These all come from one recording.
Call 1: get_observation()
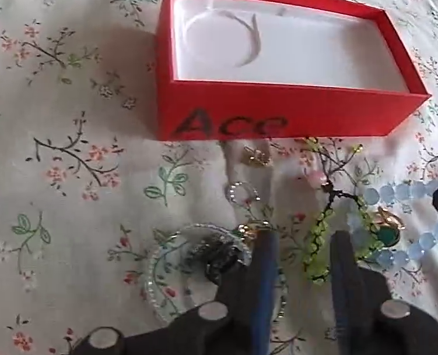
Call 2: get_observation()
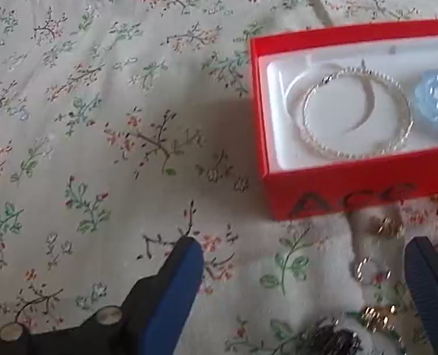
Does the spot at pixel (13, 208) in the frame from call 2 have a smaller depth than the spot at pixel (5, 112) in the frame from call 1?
No
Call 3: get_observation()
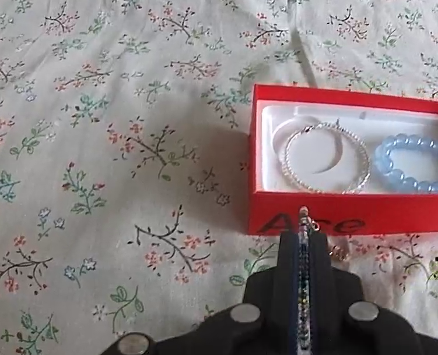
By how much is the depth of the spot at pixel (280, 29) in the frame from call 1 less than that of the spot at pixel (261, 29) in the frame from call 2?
4.7 centimetres
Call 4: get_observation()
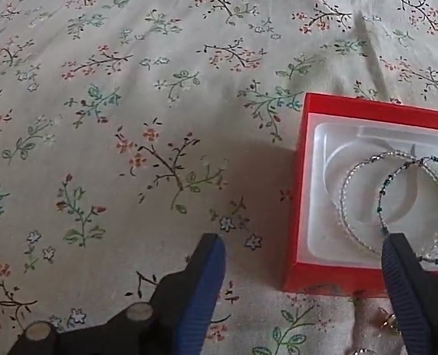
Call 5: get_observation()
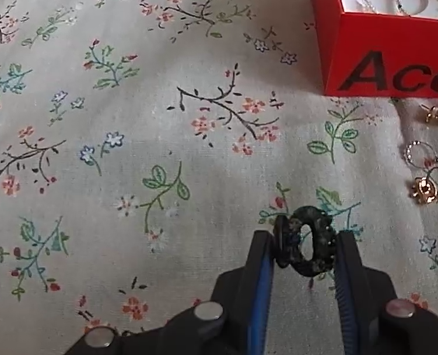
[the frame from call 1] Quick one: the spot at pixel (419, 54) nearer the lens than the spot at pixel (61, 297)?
No
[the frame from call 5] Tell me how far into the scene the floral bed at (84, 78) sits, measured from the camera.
19.9 centimetres
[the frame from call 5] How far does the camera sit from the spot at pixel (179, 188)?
16.2 centimetres
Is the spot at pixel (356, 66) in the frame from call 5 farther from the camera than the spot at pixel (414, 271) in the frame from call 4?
Yes
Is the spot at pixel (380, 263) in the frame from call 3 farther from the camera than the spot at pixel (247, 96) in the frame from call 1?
Yes
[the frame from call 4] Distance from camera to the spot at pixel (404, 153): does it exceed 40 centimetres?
No
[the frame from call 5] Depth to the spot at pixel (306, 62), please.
19.2 centimetres
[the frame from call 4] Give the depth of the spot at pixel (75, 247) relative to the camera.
19.6 centimetres
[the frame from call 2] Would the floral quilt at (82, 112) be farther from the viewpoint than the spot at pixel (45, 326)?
Yes
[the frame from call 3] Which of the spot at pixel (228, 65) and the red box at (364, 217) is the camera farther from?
The spot at pixel (228, 65)
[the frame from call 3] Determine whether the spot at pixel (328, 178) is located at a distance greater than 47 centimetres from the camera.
No
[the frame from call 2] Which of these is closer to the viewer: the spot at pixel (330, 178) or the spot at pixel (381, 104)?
The spot at pixel (330, 178)
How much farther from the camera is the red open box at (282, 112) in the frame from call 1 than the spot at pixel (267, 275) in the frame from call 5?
11.3 centimetres
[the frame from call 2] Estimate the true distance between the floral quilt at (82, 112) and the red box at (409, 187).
24.3 centimetres
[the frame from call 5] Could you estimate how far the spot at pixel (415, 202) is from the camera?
15.0 centimetres
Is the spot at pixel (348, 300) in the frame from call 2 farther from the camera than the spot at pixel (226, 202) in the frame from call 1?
No
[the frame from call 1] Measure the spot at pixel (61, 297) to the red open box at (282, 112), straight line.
16.0 centimetres
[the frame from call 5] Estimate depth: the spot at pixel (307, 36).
20.1 centimetres
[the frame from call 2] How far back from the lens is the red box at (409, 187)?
16.9 centimetres
